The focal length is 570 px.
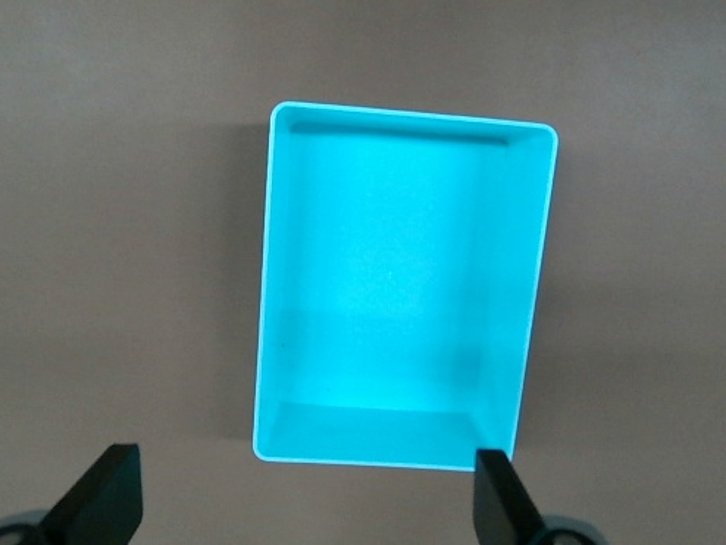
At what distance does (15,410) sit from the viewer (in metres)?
0.603

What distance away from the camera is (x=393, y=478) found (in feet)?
2.122

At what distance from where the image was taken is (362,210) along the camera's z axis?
0.578 meters

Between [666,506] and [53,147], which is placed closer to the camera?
[53,147]

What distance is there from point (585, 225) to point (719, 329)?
198mm

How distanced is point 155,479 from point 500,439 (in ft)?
1.235

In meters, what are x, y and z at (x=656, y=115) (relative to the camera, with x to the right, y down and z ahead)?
(0.299, -0.161, 0.579)

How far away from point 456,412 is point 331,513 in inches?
7.27

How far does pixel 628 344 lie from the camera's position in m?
0.630

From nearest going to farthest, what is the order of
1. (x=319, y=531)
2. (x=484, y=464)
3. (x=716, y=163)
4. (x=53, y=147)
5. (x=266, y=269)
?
(x=484, y=464) → (x=266, y=269) → (x=53, y=147) → (x=716, y=163) → (x=319, y=531)

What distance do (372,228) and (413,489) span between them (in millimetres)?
303

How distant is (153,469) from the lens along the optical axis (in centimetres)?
62.7

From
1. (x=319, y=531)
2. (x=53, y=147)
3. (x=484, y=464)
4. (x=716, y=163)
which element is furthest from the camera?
(x=319, y=531)

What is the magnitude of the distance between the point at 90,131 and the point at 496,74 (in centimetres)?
40.5

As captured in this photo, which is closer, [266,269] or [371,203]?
[266,269]

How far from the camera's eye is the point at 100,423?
2.008 feet

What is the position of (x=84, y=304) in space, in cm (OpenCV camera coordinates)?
(-28.9, 3.3, 58.3)

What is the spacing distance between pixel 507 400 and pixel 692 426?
266 mm

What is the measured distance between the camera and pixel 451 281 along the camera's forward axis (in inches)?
23.58

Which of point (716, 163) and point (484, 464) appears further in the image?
point (716, 163)

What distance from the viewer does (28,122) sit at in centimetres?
54.2

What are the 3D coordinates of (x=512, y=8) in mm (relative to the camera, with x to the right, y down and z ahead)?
(146, -259, 548)

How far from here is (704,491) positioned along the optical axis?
67.5 cm
